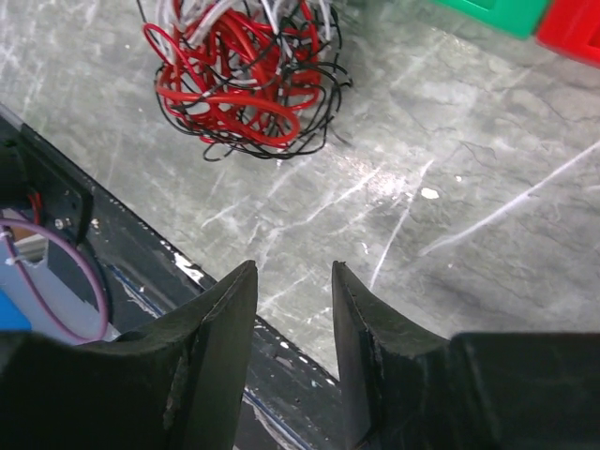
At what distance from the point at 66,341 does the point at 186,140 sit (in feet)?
0.95

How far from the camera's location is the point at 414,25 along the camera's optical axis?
170mm

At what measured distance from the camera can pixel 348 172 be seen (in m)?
0.20

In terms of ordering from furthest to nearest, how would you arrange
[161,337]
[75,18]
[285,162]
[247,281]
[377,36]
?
[75,18] > [285,162] > [377,36] > [247,281] > [161,337]

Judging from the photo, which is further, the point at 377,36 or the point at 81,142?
the point at 81,142

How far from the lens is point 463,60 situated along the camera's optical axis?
0.16 metres

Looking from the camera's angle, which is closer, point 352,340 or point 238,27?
point 352,340

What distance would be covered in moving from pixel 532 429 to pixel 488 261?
16.4 centimetres

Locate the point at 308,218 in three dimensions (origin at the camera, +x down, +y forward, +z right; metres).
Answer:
(-0.003, 0.221, 0.001)

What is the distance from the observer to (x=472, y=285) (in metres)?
0.18

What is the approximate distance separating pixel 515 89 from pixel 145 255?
27.9 cm

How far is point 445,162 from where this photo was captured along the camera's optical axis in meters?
0.18

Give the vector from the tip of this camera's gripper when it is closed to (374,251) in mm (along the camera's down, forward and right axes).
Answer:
(-3, 56, 43)

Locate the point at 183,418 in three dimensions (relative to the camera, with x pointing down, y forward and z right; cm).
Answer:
(3.5, 6.6, -2.2)

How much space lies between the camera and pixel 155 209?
11.26 inches

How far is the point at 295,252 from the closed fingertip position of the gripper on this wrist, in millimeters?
82

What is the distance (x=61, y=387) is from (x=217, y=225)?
22.3 cm

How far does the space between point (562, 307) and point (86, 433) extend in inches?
7.45

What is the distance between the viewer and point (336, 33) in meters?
0.19

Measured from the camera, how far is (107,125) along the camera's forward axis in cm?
29.2

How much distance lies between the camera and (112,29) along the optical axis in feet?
0.87

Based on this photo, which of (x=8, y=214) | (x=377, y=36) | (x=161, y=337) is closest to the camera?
(x=161, y=337)

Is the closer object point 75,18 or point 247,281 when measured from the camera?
point 247,281

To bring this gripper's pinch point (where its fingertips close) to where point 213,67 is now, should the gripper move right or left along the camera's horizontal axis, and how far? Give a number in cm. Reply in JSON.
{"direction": "left", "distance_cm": 3.8}

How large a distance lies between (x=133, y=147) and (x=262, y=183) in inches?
4.80

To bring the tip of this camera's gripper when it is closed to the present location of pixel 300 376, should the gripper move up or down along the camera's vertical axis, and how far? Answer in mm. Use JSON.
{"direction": "down", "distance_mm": 86}

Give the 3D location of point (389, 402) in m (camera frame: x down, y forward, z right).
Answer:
(0.027, 0.055, 0.012)
